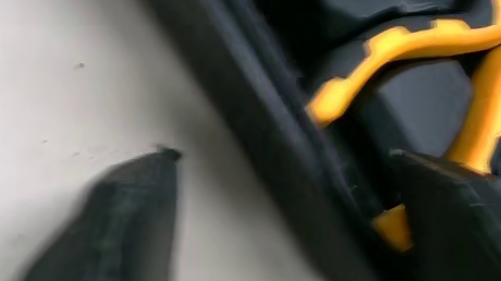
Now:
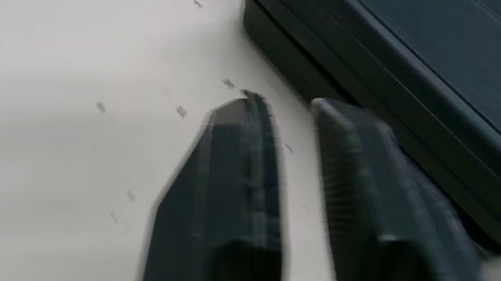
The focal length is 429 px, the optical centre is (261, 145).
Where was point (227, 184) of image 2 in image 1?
on the gripper
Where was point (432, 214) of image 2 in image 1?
on the gripper
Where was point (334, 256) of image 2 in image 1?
on the gripper
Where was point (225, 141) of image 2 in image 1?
on the gripper
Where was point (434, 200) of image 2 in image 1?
on the gripper
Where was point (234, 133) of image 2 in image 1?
on the gripper
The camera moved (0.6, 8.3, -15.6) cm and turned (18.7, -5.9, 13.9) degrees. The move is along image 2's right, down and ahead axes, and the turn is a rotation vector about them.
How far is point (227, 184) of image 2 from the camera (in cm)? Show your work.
In image 1: it moves with the camera, so can't triangulate
Depth by eye ≈ 6.4 cm
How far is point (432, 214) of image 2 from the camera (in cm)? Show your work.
In image 1: it moves with the camera, so can't triangulate
Depth by eye ≈ 6.2 cm
